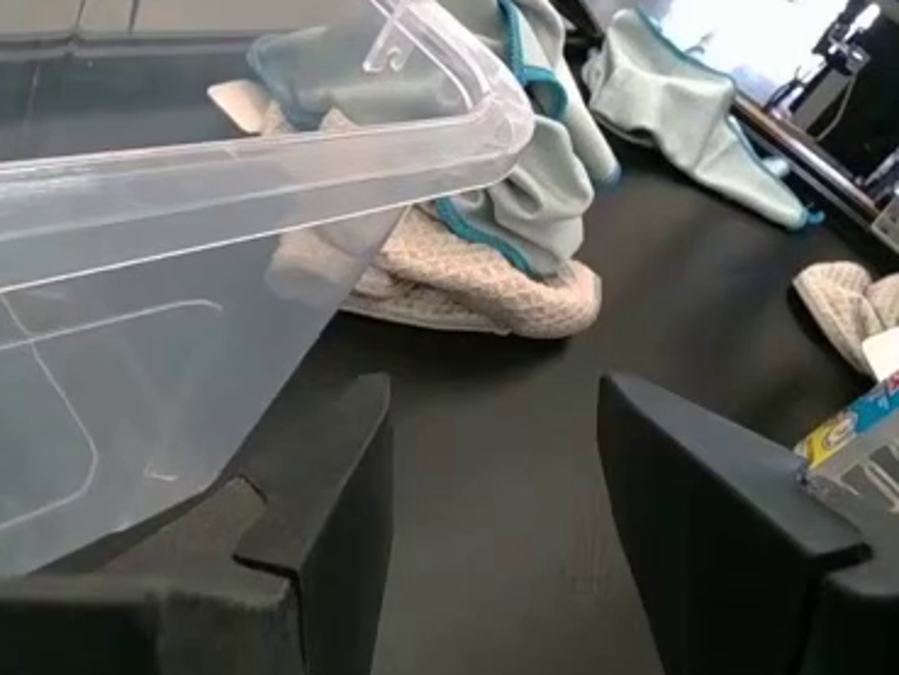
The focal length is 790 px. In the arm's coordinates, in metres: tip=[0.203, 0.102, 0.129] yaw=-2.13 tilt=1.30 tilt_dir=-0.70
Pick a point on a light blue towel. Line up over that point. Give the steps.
Light blue towel: pixel (522, 218)
Spot straight below the gripper: below the image
Offset right in the image ~ 0.070 m
Offset up in the image ~ 0.201 m
Image right, in the arm's axes = (cos(yaw), sin(yaw)) = (cos(-2.13), sin(-2.13)) = (-0.531, -0.848)
Image up, in the arm's axes = (-sin(yaw), cos(yaw)) = (0.848, -0.531)
Move = offset right * image right + offset up * image up = 0.070 * (-0.531, -0.848) + 0.201 * (0.848, -0.531) = (0.133, -0.166) m
Target = tip + move = (0.203, 0.102) + (0.133, -0.166) = (0.336, -0.064) m
Length of the move = sqrt(0.133**2 + (-0.166)**2) = 0.213 m
Lined up to begin with (within 0.02 m)? 0.213 >= 0.02, so no
